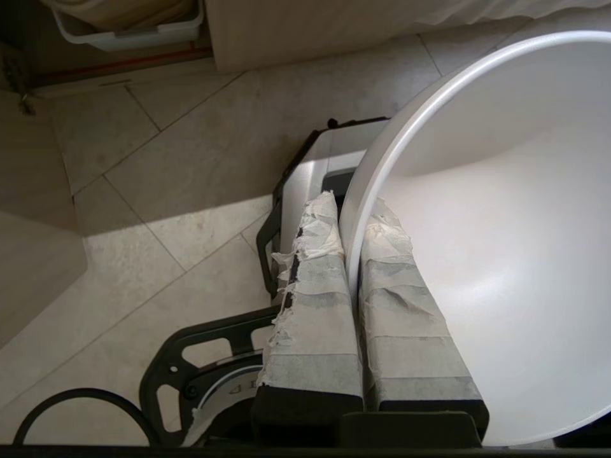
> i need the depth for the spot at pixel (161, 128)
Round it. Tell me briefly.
106 cm, roughly.
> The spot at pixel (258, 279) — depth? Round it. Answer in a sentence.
The depth is 118 cm.
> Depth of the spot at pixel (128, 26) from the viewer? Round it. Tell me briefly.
Roughly 79 cm.
